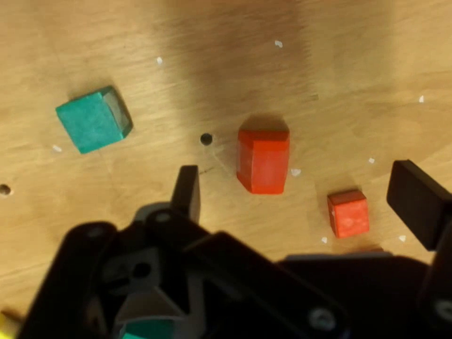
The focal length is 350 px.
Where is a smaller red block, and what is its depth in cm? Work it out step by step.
Pixel: (350, 216)
Opposite edges: (345, 190), (352, 235)
Size in pixels = sqrt((352 - 345)**2 + (235 - 190)**2) = 46 px
True size ~ 3.8 cm
Depth = focal length * true size / size in pixels = 350 * 3.8 / 46 = 28.9 cm
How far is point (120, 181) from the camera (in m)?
0.274
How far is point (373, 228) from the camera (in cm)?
29.5
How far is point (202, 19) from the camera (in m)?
0.241
